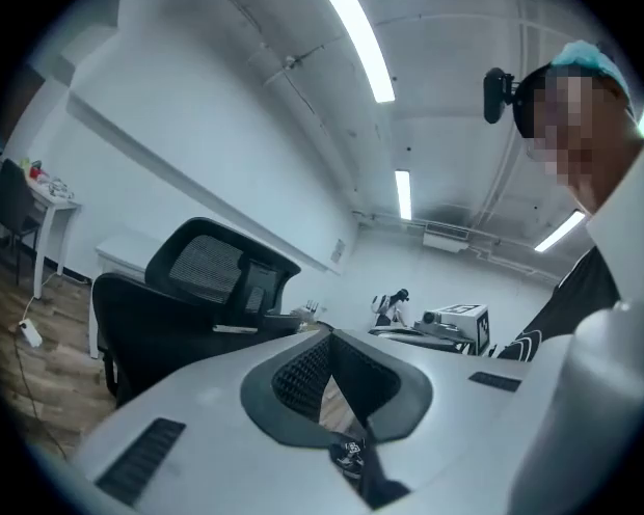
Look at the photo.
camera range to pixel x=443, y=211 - 2.659 m.
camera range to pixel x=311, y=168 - 2.362 m.
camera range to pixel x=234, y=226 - 1.795 m.
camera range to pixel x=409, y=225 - 3.199 m.
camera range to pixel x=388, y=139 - 1.741 m.
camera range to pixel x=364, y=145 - 2.103 m.
